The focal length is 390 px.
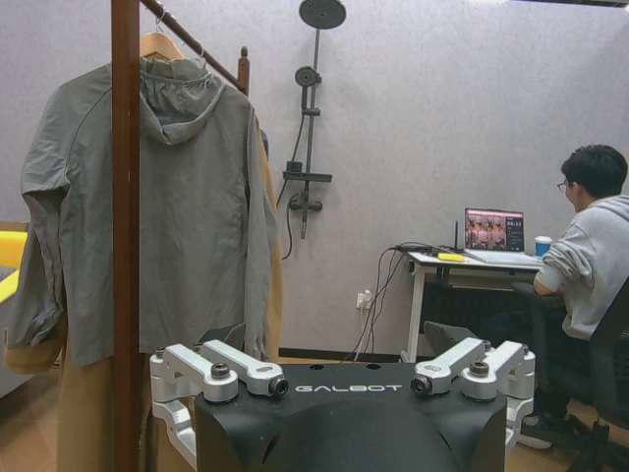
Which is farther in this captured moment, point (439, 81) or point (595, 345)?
point (439, 81)

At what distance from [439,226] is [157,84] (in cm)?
189.6

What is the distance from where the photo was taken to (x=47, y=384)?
1.919 metres

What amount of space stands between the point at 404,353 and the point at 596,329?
4.033 feet

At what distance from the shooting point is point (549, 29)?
219.5cm

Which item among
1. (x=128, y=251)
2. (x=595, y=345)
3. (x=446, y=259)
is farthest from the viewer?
(x=446, y=259)

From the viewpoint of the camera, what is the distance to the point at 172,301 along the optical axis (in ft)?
2.661

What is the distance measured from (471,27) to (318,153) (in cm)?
112.7

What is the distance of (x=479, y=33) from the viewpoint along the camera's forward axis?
7.205 ft

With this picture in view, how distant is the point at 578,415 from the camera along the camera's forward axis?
1.804 metres

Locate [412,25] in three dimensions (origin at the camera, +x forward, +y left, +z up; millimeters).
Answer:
(2189, -545, 1235)

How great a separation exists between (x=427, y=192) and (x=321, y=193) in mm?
626

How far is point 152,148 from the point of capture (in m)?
0.789

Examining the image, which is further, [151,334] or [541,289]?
[541,289]

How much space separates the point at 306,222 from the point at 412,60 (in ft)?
3.659

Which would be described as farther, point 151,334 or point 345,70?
point 345,70

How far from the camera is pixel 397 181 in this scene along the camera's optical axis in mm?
2296

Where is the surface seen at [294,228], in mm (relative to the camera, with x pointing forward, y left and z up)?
(2321, 133, 77)

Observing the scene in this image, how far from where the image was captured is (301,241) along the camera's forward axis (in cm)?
233.5

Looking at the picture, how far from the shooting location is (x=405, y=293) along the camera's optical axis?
7.727 ft

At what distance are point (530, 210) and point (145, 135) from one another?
88.31 inches

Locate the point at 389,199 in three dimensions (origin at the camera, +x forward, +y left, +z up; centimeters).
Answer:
(230.8, -43.5, 25.2)

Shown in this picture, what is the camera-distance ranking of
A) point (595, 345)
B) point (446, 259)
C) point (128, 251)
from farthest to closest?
point (446, 259), point (595, 345), point (128, 251)
